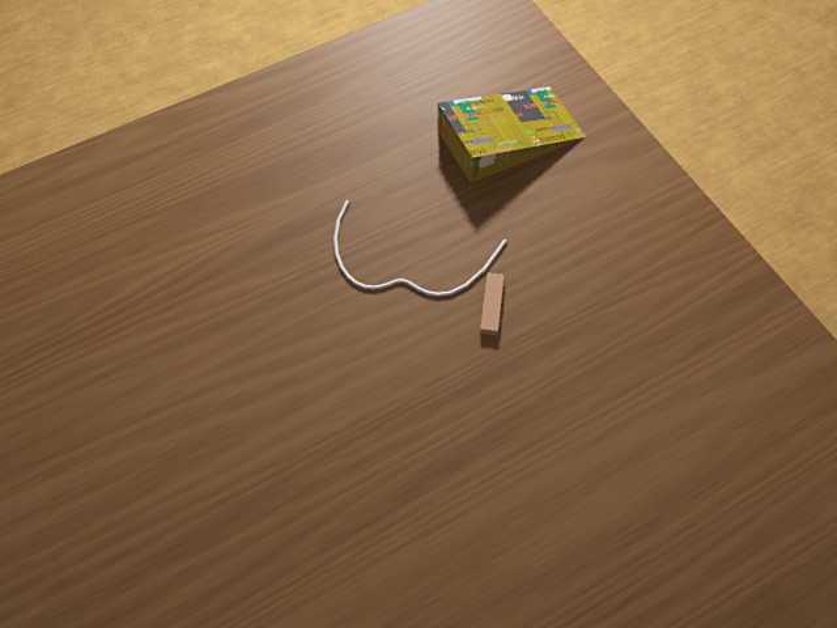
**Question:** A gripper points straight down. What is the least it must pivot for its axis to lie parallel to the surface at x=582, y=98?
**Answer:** 90°

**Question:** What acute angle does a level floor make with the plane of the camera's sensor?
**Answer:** 27°

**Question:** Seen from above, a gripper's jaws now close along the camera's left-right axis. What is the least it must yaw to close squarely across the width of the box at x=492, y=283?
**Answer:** 10°

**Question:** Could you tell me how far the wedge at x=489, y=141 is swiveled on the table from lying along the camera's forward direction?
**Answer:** 67°

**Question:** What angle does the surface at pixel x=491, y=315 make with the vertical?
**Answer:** 90°

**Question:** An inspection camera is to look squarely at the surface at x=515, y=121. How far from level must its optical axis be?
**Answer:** 73°

